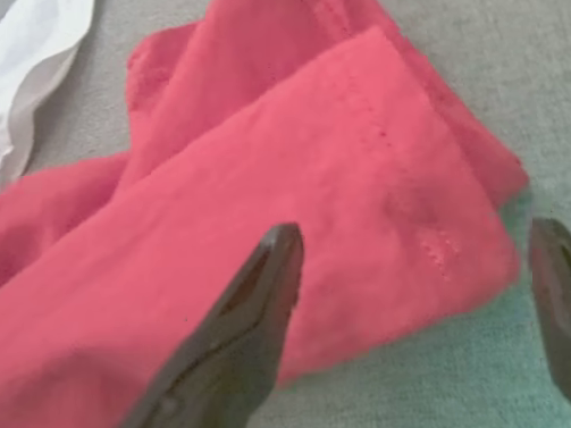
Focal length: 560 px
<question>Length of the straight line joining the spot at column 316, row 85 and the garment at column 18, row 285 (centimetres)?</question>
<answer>Approx. 8.8 centimeters.</answer>
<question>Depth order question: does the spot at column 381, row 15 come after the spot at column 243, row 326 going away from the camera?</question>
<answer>Yep.</answer>
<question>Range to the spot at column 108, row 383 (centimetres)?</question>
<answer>Approx. 14.0 centimeters.</answer>
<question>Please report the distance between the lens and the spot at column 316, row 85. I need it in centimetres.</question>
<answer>Approx. 12.7 centimeters.</answer>
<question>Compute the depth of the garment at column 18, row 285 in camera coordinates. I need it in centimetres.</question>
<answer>Approx. 15.2 centimeters.</answer>
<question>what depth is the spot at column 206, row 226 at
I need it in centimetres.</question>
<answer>Approx. 13.1 centimeters.</answer>
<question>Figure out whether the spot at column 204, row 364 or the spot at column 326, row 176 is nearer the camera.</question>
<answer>The spot at column 204, row 364.</answer>
